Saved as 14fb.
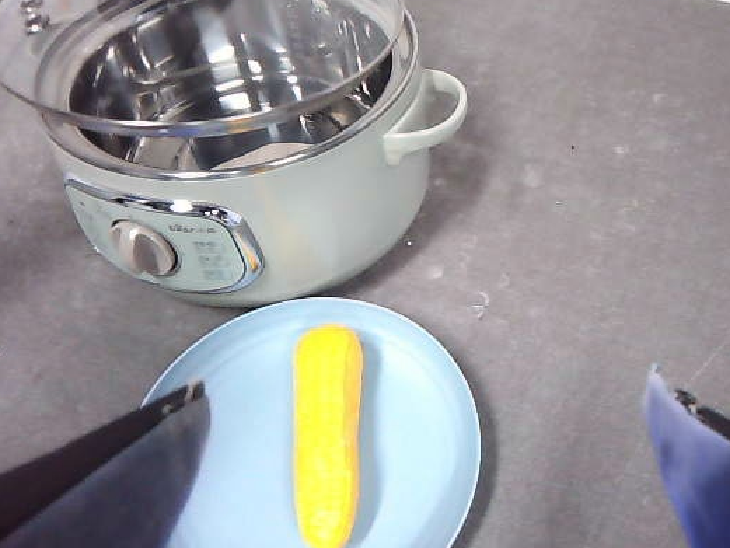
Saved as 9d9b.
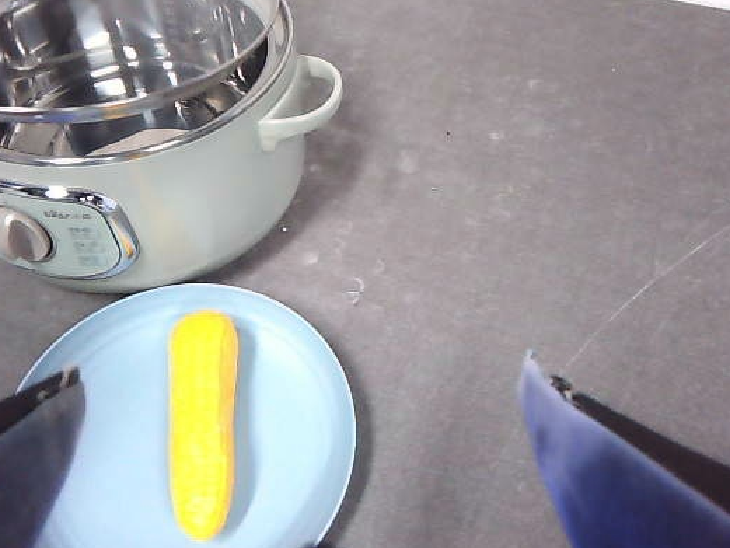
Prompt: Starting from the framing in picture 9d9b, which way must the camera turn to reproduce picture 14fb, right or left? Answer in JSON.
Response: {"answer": "left"}

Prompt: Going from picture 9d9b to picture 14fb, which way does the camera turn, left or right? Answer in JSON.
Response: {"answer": "left"}

